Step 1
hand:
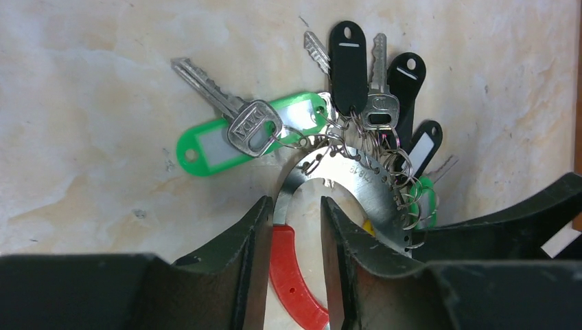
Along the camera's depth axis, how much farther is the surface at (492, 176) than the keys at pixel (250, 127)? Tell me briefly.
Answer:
By about 0.106 m.
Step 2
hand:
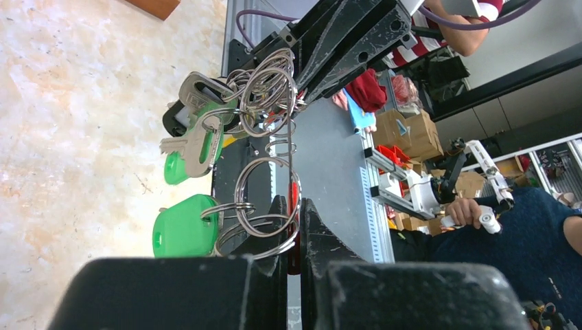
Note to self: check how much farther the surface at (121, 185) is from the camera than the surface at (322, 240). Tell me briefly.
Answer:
Roughly 0.248 m farther from the camera.
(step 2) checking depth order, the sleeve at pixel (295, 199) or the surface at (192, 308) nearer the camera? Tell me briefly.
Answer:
The surface at (192, 308).
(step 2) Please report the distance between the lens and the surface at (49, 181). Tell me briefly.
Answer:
That's 0.287 m.
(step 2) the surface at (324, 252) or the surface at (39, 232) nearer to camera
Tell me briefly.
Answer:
The nearer one is the surface at (324, 252).
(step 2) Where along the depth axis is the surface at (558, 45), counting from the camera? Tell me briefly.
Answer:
That's 3.511 m.
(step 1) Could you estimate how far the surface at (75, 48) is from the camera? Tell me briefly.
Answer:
0.106 m, roughly.
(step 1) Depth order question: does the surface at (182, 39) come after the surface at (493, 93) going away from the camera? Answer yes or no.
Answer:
no
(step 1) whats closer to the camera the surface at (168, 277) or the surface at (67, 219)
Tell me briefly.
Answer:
the surface at (168, 277)
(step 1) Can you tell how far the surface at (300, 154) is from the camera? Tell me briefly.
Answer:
About 0.156 m.
